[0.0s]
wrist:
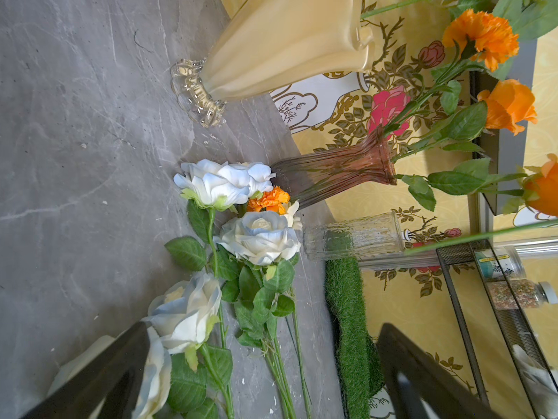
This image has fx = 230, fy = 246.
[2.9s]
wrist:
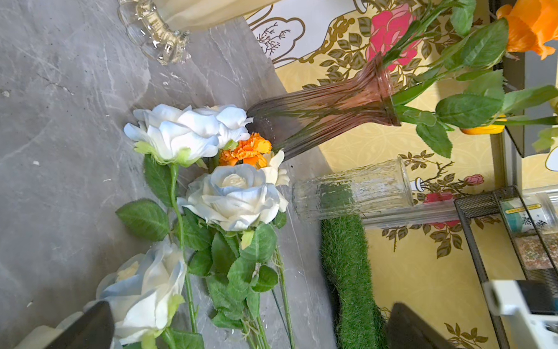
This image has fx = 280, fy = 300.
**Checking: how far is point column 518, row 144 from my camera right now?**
56.3 cm

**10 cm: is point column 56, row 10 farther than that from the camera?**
Yes

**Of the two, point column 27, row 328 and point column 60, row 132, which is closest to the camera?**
Point column 27, row 328

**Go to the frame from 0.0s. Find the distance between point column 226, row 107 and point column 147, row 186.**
21.9 cm

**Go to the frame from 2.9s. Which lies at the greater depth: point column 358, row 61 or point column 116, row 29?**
Point column 358, row 61

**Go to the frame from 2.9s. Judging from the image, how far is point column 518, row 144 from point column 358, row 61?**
32.3 cm

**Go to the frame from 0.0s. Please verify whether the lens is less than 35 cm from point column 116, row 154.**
Yes

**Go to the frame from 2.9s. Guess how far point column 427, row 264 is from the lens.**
87.8 cm

